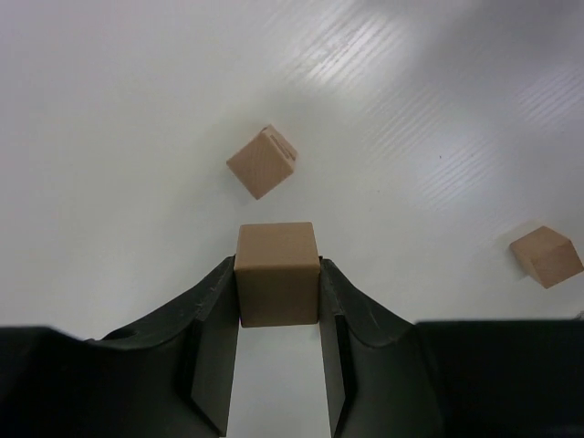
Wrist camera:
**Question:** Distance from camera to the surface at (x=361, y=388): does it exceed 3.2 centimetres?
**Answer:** Yes

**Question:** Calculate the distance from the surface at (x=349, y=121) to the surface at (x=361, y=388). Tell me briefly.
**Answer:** 22.8 centimetres

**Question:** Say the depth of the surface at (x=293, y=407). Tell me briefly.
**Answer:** About 34.5 centimetres.

